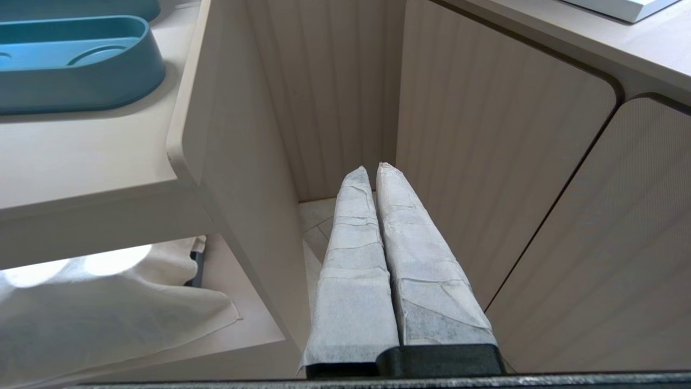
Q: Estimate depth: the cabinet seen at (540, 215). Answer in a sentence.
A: The camera's distance to the cabinet seen at (540, 215) comes out to 0.595 meters.
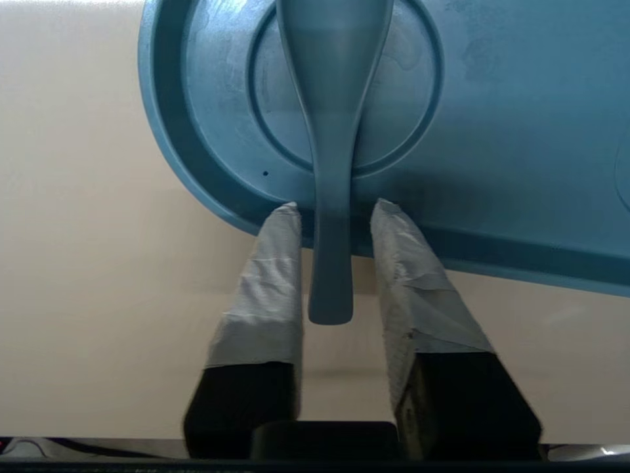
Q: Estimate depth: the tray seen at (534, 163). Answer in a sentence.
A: The camera's distance to the tray seen at (534, 163) comes out to 0.189 meters.
